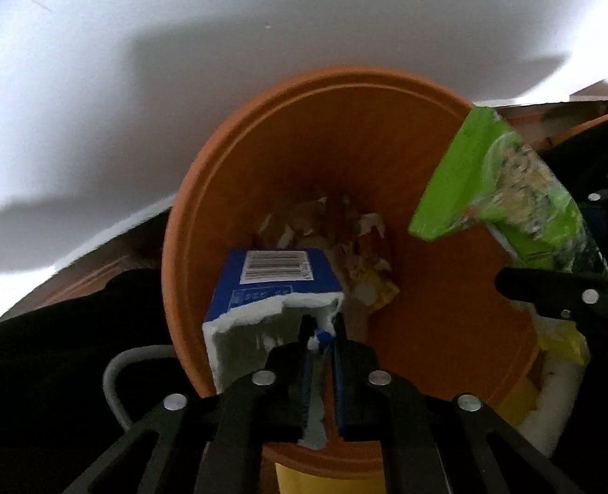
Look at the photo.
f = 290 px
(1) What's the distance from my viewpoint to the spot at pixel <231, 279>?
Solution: roughly 10.8 cm
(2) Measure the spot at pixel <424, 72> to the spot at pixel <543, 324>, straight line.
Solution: roughly 22.4 cm
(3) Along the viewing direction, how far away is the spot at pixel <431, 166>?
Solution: roughly 20.7 cm
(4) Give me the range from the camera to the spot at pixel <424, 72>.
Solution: roughly 20.1 cm
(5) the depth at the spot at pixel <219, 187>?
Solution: roughly 14.0 cm
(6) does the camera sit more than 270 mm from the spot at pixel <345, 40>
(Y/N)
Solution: N
